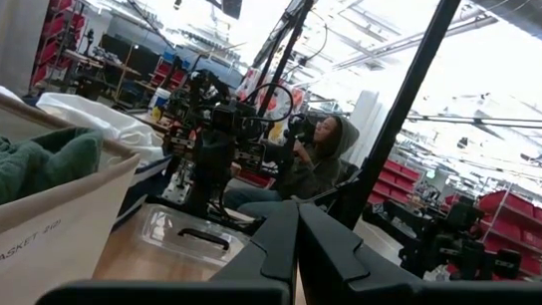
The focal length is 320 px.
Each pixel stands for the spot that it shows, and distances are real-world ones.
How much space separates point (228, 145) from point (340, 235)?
525mm

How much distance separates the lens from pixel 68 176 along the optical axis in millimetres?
185

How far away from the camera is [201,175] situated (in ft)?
2.411

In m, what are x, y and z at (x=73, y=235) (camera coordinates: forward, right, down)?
(0.183, -0.114, 0.048)

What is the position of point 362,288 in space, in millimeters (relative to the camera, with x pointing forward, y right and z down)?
(54, 16, 23)

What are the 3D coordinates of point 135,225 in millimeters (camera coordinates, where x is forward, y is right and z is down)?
(584, -247, 134)

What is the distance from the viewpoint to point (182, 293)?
0.035 metres

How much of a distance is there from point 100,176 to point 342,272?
0.559 ft

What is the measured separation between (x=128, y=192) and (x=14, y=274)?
37.1 cm

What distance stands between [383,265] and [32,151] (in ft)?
0.619

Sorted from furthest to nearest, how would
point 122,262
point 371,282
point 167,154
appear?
point 167,154, point 122,262, point 371,282

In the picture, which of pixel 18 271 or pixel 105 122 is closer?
pixel 18 271

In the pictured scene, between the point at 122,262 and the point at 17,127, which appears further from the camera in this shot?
the point at 122,262

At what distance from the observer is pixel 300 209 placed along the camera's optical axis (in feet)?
0.313

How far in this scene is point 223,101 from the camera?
62.5 cm

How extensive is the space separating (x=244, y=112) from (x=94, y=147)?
0.419m

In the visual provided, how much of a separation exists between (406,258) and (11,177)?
0.916 m

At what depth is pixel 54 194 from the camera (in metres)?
0.147

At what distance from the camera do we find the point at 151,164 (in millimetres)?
553

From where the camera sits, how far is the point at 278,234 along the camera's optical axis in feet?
0.253

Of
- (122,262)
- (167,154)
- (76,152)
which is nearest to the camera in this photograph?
(76,152)

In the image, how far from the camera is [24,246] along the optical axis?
5.45 inches
